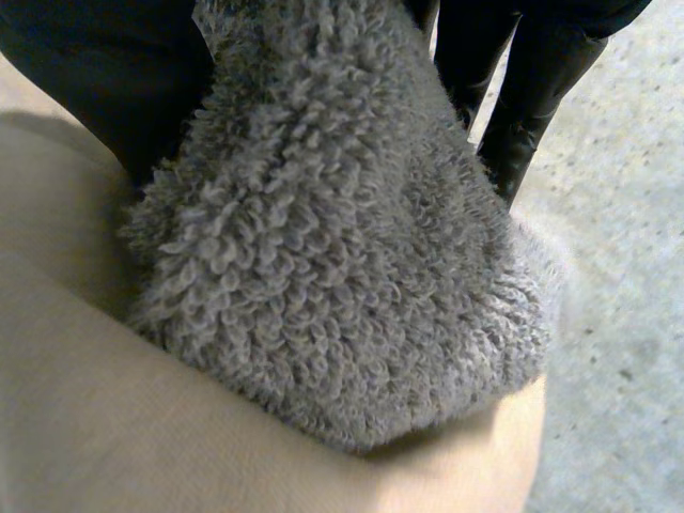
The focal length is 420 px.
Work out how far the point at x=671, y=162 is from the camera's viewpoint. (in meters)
0.446 m
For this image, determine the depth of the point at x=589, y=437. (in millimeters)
425 mm
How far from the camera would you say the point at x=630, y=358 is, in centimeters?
42.7 cm
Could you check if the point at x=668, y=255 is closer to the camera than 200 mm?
no
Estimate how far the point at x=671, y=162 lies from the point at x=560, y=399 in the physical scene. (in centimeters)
27.9 cm
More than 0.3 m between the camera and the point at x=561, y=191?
yes
